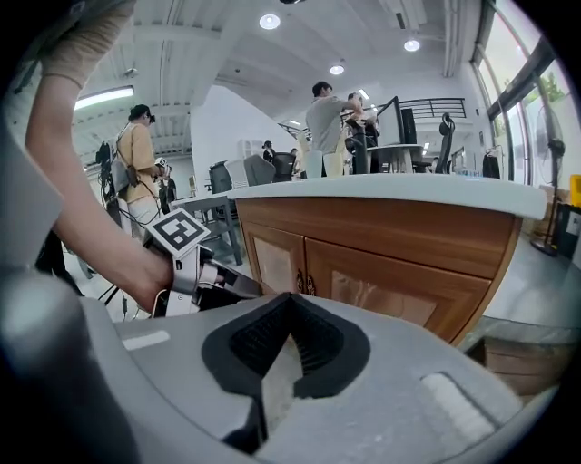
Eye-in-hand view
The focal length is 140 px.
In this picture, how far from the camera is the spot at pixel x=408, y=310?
about 144 millimetres

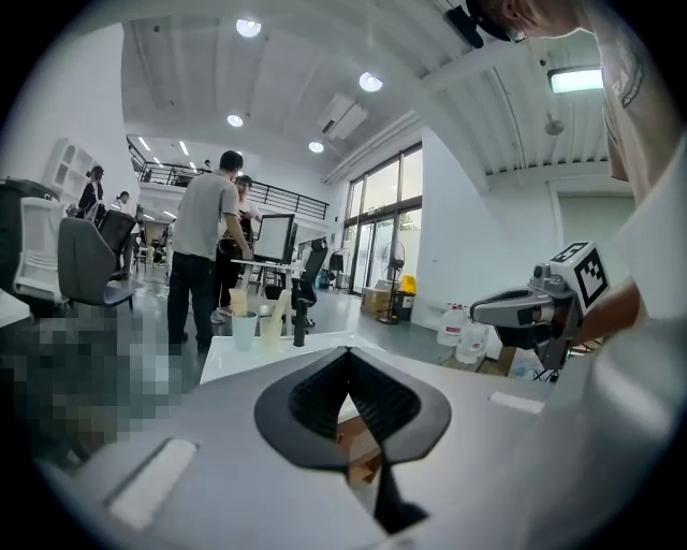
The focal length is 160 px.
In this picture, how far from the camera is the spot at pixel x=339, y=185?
about 5903 millimetres

